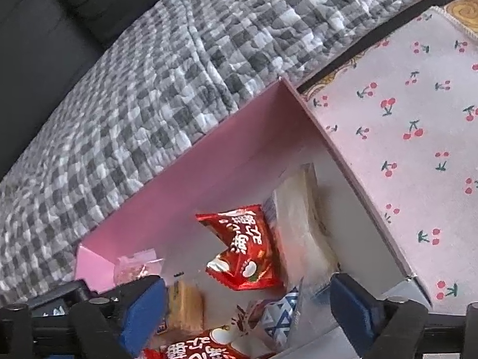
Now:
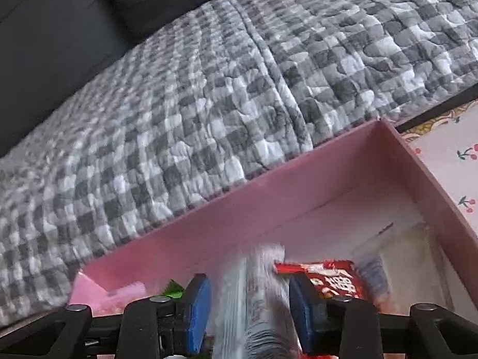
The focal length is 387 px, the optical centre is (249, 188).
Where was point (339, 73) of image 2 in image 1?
[252, 48]
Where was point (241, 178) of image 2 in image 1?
[188, 147]
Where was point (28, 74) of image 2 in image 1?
[14, 96]
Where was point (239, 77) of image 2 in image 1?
[178, 67]
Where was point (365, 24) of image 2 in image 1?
[272, 2]
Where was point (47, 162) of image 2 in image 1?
[44, 168]
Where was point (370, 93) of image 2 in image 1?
[279, 59]
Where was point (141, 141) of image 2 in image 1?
[113, 134]
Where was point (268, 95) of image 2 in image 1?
[200, 78]
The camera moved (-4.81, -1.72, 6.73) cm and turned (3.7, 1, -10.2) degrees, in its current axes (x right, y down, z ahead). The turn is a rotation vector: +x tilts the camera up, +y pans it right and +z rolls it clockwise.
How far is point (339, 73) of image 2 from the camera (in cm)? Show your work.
Same point in image 1: (252, 48)
Lens distortion: too large to triangulate
Depth: about 26.8 cm
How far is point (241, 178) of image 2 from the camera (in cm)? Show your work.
Same point in image 1: (188, 147)
Lens distortion: small
Corrected for the turn = (188, 147) rotated by (-3.7, -1, 10.2) degrees = (187, 161)
Parallax in x = 187 - 241 = -54 px
Pixels from centre = 187 - 249 = -62 px
Depth = (focal length * move right - pixels from centre * move ahead) / parallax = (387 * (-4.81) - (-62) * 6.73) / (-54) = (-1861.47 - (-417.26)) / (-54) = -1444.21 / (-54) = 26.7 cm
